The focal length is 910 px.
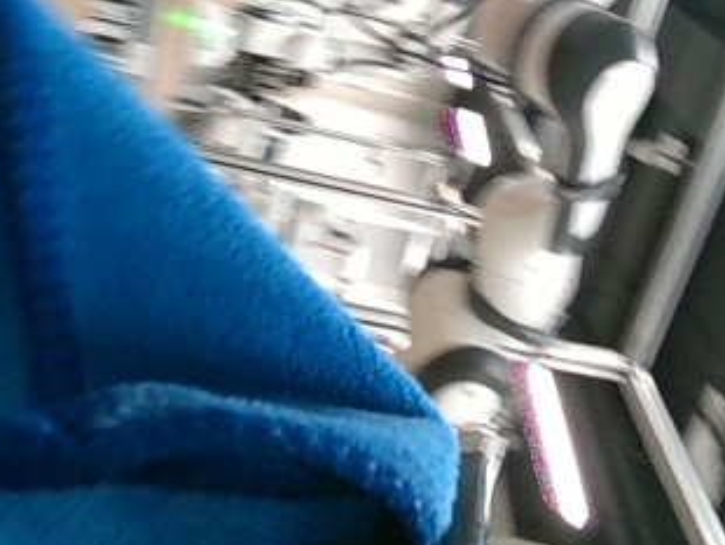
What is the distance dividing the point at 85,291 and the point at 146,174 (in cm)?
2.3

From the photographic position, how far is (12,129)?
0.169 metres

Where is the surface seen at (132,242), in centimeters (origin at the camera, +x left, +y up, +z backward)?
(4.0, 0.6, -16.6)

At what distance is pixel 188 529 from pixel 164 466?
1.6 centimetres

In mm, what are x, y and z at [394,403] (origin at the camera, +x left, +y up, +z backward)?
(-6, -22, -155)

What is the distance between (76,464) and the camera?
5.77 inches

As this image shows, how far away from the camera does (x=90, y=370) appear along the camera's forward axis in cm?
16.4

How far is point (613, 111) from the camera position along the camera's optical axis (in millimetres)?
594

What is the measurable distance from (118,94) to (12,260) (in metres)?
0.036

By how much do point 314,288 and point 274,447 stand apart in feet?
0.119

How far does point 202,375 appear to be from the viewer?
6.31 inches

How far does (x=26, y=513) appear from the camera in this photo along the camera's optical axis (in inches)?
6.26

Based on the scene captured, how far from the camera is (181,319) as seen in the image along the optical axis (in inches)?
6.39

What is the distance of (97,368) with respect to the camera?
0.163 m

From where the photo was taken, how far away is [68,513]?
15.6 cm

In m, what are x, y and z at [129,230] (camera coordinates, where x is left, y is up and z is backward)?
(0.040, 0.008, -0.166)
